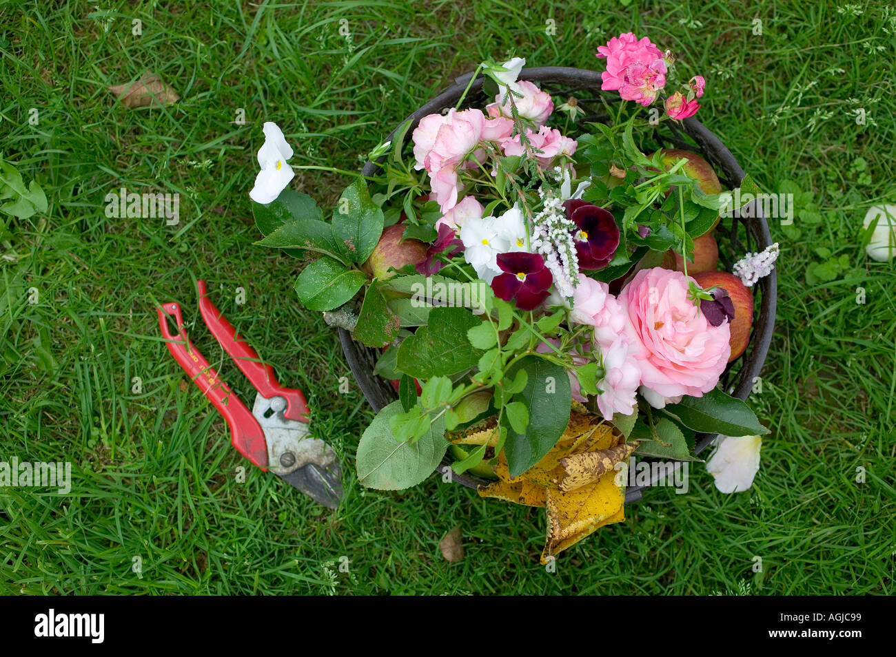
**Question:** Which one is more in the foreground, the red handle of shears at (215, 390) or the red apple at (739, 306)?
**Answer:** The red apple.

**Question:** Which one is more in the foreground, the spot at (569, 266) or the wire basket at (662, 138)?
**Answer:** The spot at (569, 266).

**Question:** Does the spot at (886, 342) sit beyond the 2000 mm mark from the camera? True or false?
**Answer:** False.

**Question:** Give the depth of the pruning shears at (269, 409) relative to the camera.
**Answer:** The depth is 898 mm.

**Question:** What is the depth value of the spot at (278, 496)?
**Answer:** 910 mm from the camera.

